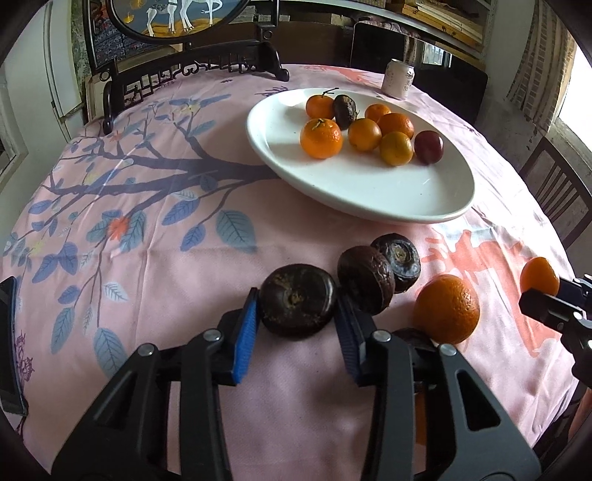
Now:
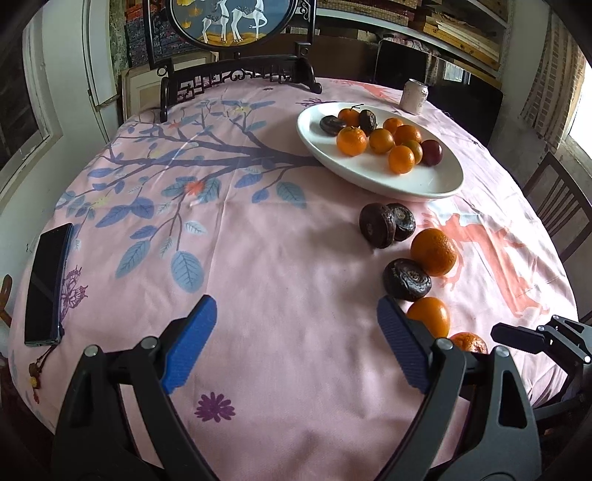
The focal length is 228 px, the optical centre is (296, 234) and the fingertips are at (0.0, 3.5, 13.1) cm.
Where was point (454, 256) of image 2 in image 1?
[477, 318]
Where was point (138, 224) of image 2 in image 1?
[64, 283]
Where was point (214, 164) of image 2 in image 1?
[144, 188]
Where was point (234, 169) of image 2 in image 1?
[165, 195]
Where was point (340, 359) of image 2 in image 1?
[315, 471]
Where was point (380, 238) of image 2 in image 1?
[371, 303]
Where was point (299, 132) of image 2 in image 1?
[248, 133]
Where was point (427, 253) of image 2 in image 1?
[441, 324]
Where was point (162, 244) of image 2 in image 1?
[84, 315]
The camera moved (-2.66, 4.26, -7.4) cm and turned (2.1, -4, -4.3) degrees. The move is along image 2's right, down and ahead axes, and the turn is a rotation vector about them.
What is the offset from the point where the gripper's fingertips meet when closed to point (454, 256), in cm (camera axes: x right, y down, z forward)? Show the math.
Match in image 1: (477, 318)
Lens distortion: too large to triangulate
Estimated depth ~ 16.1 cm
Right of the camera ~ 13.7 cm
Down from the camera ~ 1.9 cm
From the fingertips = (right, down, depth) - fingertips = (13.7, 1.9, 16.1) - (0.0, 3.5, 13.1) = (13.7, -1.6, 3.0) cm
Would the fingertips close on that exact spot? no
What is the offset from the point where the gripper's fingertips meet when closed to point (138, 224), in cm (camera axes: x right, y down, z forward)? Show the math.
Match in image 1: (64, 283)
Lens distortion: too large to triangulate
Estimated depth ~ 20.1 cm
Right of the camera ~ -16.8 cm
Down from the camera ~ -1.1 cm
From the fingertips = (right, down, depth) - fingertips = (-16.8, -1.1, 20.1) - (0.0, 3.5, 13.1) = (-16.8, -4.6, 7.0) cm
Would the fingertips close on that exact spot? no
